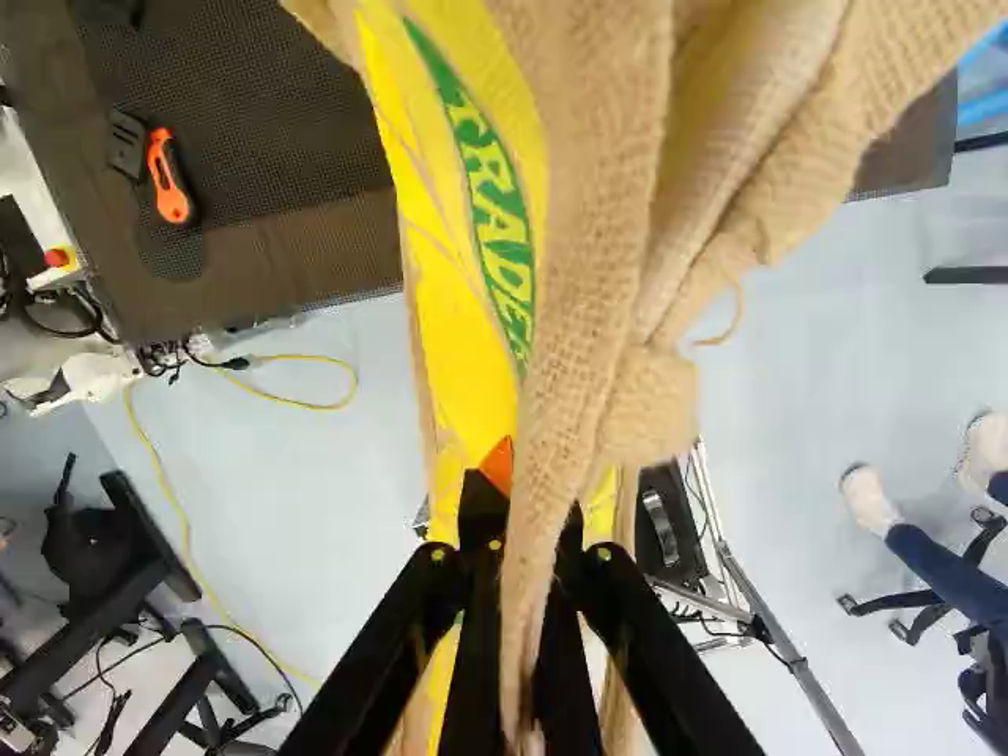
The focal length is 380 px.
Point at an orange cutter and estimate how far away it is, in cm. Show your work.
Location: (169, 178)
Edge pixels: (152, 133), (181, 225)
Span in the image = √((181 - 152)² + (225 - 133)²) = 96 px
Actual span ≈ 10.4 cm
Distance from the camera = focal length · actual span / span in the image = 380 · 10.4 / 96 = 41.2 cm
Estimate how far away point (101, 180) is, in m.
0.433
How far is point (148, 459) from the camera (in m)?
1.293
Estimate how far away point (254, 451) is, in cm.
127.9
